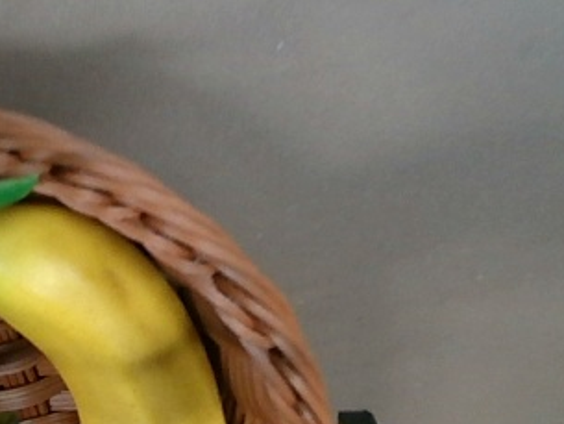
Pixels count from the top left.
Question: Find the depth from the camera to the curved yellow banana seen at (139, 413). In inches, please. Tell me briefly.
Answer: 7.8 inches, roughly.

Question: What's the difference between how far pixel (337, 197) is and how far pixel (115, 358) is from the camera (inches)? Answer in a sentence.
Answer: I'd say 2.4 inches.

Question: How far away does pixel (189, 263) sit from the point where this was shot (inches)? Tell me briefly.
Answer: Around 7.1 inches.

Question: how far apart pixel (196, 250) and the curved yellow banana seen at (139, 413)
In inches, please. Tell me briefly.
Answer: Straight line: 2.1 inches.

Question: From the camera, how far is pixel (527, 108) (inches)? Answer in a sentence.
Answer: It's 10.2 inches away.

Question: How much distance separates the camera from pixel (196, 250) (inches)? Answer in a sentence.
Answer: It's about 7.1 inches away.

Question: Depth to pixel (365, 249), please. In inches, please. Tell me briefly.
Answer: Close to 10.4 inches.

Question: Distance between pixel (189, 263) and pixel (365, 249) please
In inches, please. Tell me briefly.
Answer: Roughly 3.9 inches in a straight line.

